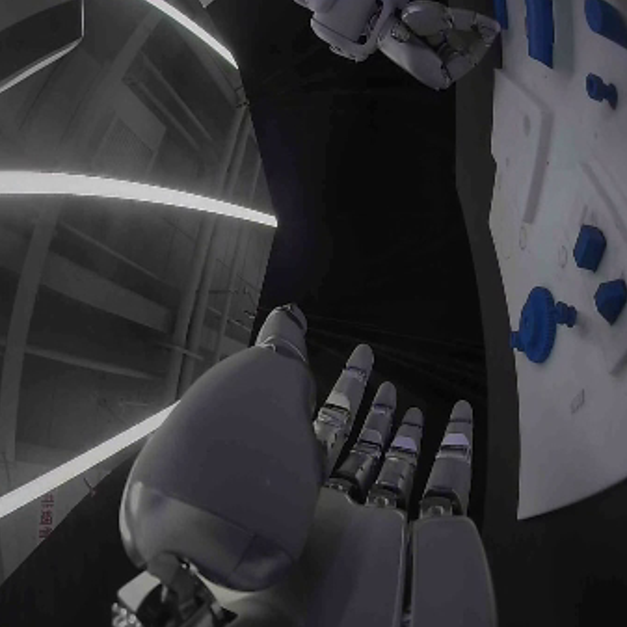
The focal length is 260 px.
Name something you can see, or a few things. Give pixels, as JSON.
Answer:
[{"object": "round blue knob", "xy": [536, 332]}]

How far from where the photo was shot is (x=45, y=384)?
1.375 meters

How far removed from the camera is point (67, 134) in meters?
1.266

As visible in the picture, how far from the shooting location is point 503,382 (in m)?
0.273

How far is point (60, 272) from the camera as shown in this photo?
124.3 centimetres

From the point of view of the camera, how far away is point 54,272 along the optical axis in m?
1.207

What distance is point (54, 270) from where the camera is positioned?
47.50 inches
